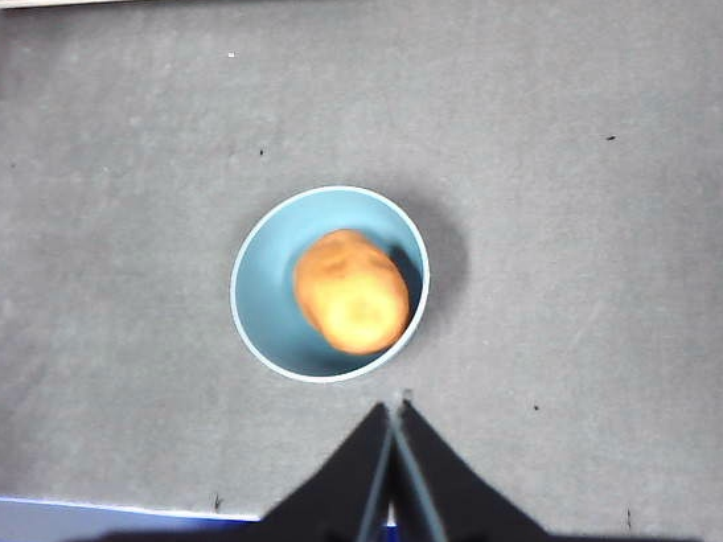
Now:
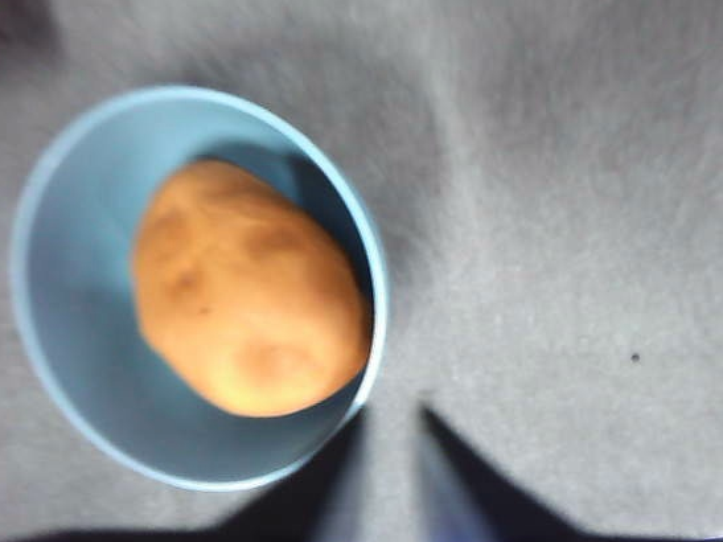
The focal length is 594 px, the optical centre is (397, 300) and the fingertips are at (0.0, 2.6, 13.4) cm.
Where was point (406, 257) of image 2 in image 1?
[429, 319]
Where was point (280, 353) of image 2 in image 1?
[367, 307]
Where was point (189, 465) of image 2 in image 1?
[289, 367]
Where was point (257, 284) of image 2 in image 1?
[371, 274]
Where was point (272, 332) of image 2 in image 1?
[369, 296]
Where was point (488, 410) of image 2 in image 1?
[446, 418]
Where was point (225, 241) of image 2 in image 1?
[361, 255]
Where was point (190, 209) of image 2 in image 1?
[345, 241]
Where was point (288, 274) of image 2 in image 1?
[385, 277]
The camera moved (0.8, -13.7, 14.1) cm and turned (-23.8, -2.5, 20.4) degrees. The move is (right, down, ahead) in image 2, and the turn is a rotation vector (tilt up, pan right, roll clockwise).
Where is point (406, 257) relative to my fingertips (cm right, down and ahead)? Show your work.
Same point in image 1: (429, 319)
Lens distortion: small
With the camera's turn undone = (429, 319) rotated by (23.8, 2.5, -20.4) degrees = (417, 47)
Disparity in y = 47 - 257 = -210 px
Pixels from centre = 47 - 300 = -253 px
Depth = (focal length * move down - pixels from centre * move ahead) / disparity = (594 * (-13.7) - (-253) * 14.1) / (-210) = (-8137.8 - (-3567.3)) / (-210) = -4570.5 / (-210) = 21.8 cm
Right of the camera = (x - centre x) * depth / focal length = (406 - 397) * 21.8 / 594 = 0.3 cm
Down from the camera = (y - centre y) * depth / focal length = (257 - 300) * 21.8 / 594 = -1.6 cm
Offset = (right, down, depth) - fingertips = (0.3, -1.6, 21.8) - (0.0, 2.6, 13.4) = (0.3, -4.2, 8.4) cm
Would the fingertips close on that exact spot? no
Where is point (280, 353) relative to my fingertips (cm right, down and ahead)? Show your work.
Same point in image 1: (367, 307)
Lens distortion: small
With the camera's turn undone = (367, 307) rotated by (23.8, 2.5, -20.4) degrees = (350, 59)
Disparity in y = 59 - 353 = -294 px
Pixels from centre = 59 - 300 = -241 px
Depth = (focal length * move down - pixels from centre * move ahead) / disparity = (594 * (-13.7) - (-241) * 14.1) / (-294) = (-8137.8 - (-3398.1)) / (-294) = -4739.7 / (-294) = 16.1 cm
Right of the camera = (x - centre x) * depth / focal length = (280 - 397) * 16.1 / 594 = -3.2 cm
Down from the camera = (y - centre y) * depth / focal length = (353 - 300) * 16.1 / 594 = 1.4 cm
Offset = (right, down, depth) - fingertips = (-3.2, 1.4, 16.1) - (0.0, 2.6, 13.4) = (-3.2, -1.2, 2.7) cm
Would the fingertips close on that exact spot? no
